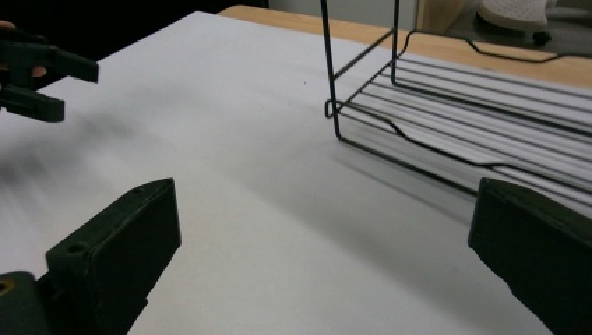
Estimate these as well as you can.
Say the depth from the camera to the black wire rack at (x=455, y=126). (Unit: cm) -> 27.9
